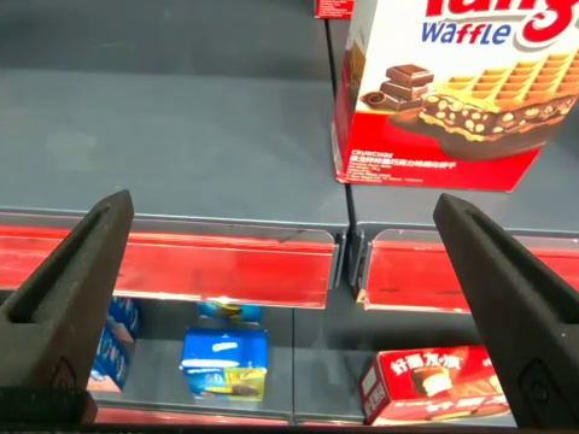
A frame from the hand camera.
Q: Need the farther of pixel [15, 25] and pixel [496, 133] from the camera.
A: pixel [15, 25]
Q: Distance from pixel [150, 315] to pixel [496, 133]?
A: 21.7 inches
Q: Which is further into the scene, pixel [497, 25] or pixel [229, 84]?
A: pixel [229, 84]
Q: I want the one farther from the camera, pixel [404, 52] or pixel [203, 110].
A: pixel [203, 110]
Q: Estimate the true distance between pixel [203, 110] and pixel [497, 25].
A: 7.2 inches
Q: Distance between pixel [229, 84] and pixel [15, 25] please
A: 8.8 inches
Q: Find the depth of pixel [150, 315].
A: 23.8 inches
